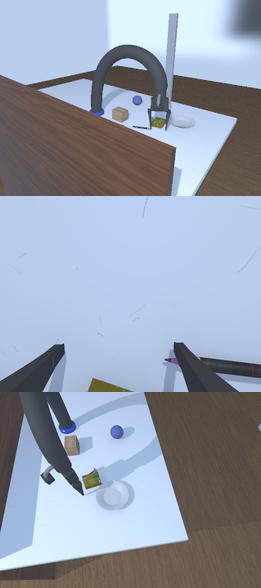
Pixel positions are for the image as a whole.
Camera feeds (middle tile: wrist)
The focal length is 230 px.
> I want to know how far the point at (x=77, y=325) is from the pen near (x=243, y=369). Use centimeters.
11.3 centimeters.
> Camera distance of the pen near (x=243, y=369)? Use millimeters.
152 millimeters.
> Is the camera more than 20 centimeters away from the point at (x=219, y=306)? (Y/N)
N.
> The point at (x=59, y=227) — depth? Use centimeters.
14.5 centimeters.
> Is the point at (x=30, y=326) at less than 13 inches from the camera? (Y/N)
Y.
